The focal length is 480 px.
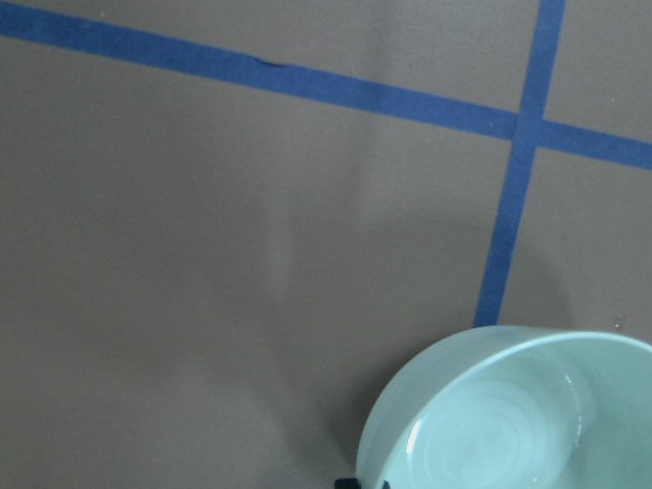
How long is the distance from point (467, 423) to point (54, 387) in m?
0.149

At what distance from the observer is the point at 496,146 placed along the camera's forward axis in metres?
0.173

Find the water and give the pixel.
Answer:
(494, 443)

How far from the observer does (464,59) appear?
0.167m

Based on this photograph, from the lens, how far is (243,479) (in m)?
0.179

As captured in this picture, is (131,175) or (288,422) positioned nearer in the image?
(131,175)

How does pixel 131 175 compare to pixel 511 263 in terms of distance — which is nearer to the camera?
pixel 131 175

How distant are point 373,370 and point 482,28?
127 mm

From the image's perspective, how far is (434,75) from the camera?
0.166 metres

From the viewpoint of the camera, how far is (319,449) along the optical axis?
0.594 feet

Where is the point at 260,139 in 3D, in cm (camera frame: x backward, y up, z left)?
(-16.1, 3.5, 2.2)

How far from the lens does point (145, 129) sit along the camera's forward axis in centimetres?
15.6

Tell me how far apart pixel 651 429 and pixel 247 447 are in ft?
0.471

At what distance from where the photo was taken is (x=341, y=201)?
0.168 m

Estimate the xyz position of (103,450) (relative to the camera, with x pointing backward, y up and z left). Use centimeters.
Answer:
(-17.0, -7.3, 7.9)

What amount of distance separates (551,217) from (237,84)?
0.123 meters

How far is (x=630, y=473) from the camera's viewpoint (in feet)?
0.567
